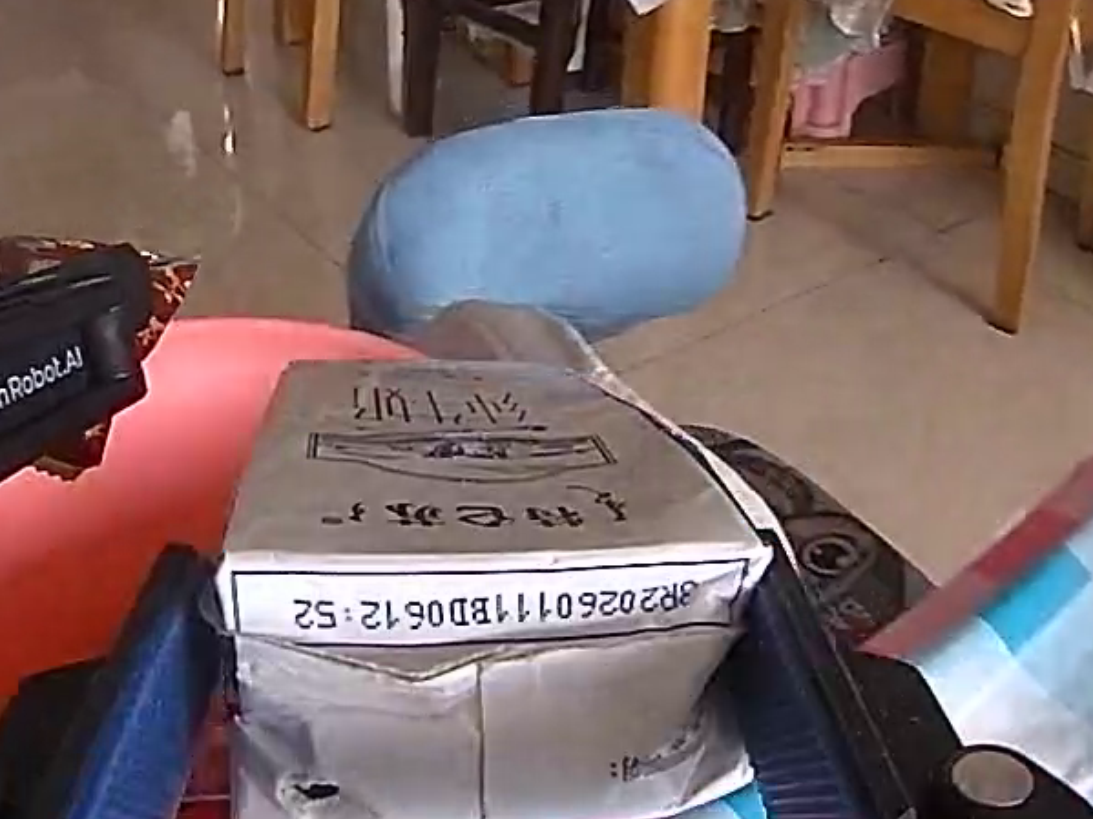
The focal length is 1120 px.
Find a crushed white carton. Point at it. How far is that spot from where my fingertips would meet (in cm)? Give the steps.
Where the fingertips would meet: pixel (477, 588), depth ≈ 12.9 cm
Crushed white carton: pixel (489, 584), depth ≈ 9.6 cm
Ahead = object depth − fingertip depth = 9.6 − 12.9 = -3.3 cm
Right of the fingertips ≈ 0.1 cm
Down from the fingertips ≈ -1.0 cm
Total distance = √(ahead² + right² + down²) = √((-3.3)² + 0.1² + (-1.0)²) = 3.4 cm
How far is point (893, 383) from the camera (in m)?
1.233
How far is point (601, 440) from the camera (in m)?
0.123
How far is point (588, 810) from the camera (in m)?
0.102
